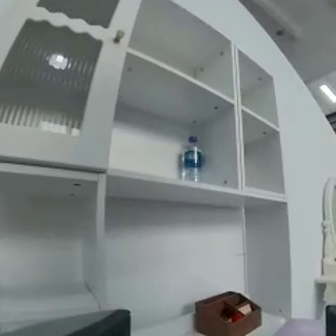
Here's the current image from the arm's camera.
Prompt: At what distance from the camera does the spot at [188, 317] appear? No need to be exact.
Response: about 647 millimetres

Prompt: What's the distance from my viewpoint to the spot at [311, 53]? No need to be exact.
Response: about 3931 millimetres

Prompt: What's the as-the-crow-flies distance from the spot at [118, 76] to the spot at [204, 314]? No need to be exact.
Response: about 747 millimetres

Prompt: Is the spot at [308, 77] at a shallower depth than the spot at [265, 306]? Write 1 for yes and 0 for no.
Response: 0

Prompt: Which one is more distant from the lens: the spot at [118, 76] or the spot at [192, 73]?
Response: the spot at [192, 73]

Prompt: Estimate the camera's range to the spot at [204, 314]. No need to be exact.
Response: about 607 millimetres

